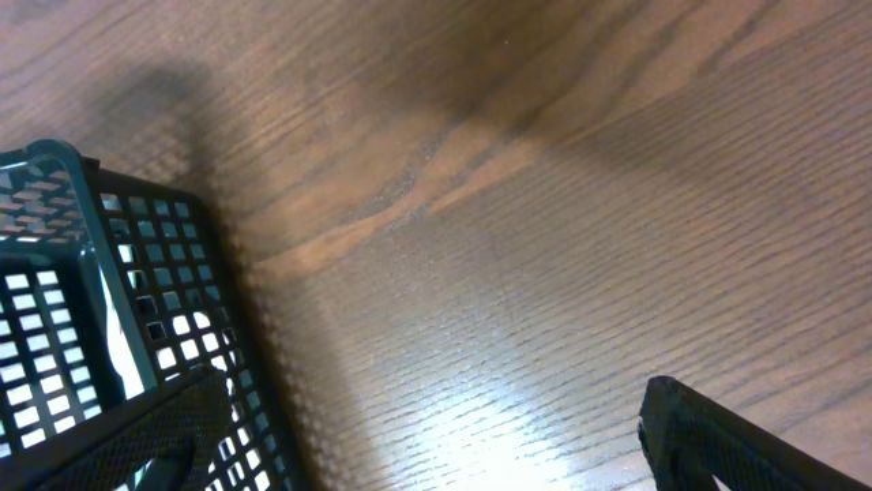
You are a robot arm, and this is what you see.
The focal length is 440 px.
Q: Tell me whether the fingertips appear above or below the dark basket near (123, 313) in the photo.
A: below
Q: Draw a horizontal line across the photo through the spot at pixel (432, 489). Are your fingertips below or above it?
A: above
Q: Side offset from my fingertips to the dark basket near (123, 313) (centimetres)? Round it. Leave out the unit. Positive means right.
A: -12
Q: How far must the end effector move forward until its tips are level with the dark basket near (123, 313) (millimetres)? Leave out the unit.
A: 74
